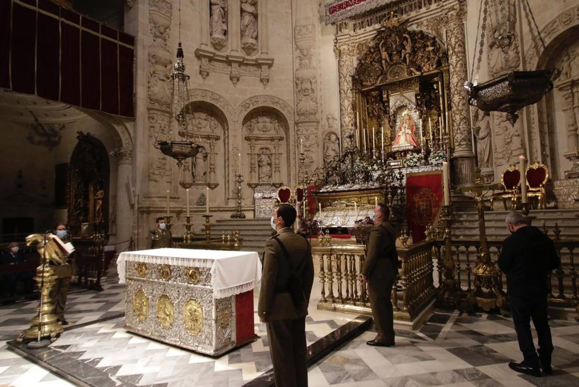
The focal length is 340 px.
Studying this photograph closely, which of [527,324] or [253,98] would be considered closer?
[527,324]

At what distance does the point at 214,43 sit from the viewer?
44.8 feet

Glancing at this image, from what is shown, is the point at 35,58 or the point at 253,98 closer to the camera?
the point at 35,58

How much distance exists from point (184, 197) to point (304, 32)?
8.36m

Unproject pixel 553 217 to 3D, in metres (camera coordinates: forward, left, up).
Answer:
(7.27, -5.66, -0.52)

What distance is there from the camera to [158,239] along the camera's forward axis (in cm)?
823

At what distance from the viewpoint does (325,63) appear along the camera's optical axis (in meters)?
14.4

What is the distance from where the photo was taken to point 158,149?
11357 mm

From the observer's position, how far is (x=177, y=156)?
9263 millimetres

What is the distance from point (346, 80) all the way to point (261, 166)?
4.96 m

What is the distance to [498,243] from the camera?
4967mm

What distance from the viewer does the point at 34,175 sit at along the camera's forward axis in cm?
1334

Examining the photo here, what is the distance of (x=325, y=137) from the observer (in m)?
13.9

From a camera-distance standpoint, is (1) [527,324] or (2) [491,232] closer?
(1) [527,324]

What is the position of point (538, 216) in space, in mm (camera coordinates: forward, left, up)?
(7498, -5515, -512)

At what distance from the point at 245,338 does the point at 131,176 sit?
8.65 metres

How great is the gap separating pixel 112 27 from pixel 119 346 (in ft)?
33.5

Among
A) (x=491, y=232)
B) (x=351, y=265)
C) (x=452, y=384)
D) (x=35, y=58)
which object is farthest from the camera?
(x=35, y=58)

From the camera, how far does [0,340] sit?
4494 mm

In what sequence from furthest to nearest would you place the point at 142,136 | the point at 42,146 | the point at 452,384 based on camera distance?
the point at 42,146
the point at 142,136
the point at 452,384

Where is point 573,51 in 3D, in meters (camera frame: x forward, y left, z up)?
(9.22, -7.75, 3.86)

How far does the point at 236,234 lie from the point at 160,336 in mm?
2700

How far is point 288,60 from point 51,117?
9.70 meters
